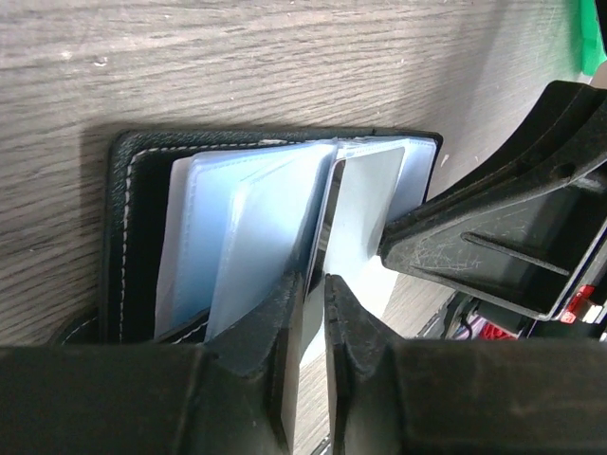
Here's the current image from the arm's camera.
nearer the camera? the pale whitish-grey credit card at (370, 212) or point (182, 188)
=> Point (182, 188).
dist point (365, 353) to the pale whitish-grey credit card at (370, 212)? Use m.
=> Approximately 0.094 metres.
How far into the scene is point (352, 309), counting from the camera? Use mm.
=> Approximately 103 millimetres.
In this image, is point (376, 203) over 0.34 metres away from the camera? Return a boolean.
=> False
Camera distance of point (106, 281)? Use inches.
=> Approximately 3.5 inches.
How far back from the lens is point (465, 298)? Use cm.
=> Approximately 44.9 centimetres.
